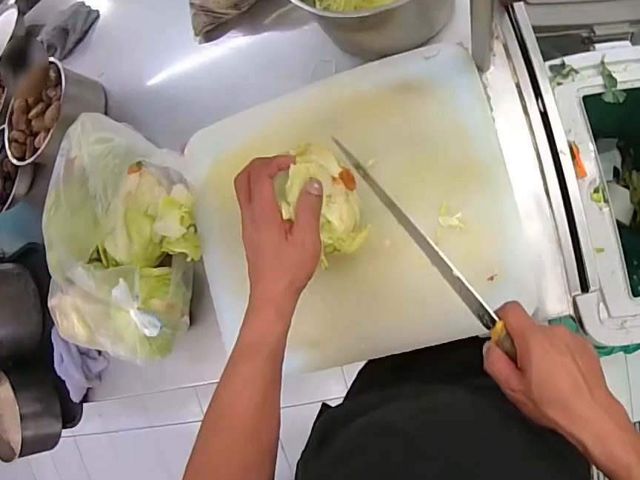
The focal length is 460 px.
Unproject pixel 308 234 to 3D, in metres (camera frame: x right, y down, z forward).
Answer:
(-0.010, -0.005, 0.422)

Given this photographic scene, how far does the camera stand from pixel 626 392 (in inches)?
44.59

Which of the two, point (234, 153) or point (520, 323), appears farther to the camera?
point (234, 153)

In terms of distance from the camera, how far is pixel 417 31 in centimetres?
51.7

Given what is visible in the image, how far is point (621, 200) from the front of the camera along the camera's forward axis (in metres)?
0.927

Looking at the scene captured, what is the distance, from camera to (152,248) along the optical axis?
0.596m

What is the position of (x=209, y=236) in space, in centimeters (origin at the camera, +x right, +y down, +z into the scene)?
(-14.8, -0.7, 59.9)

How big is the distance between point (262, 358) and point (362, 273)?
0.168m

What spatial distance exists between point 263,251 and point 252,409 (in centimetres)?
14.8

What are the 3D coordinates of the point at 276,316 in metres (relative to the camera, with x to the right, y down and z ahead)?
(-0.041, 0.070, 0.423)

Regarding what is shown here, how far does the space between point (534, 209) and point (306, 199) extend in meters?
0.266

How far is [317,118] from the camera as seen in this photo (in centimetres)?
53.9

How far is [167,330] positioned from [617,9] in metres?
0.877

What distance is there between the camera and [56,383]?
71.8 cm

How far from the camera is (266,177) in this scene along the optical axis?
0.440 metres

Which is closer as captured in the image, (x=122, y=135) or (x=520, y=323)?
(x=520, y=323)

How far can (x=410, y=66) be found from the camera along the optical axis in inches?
19.99

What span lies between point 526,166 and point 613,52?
0.345 metres

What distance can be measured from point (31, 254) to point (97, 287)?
1.223 feet

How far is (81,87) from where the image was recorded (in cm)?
63.7
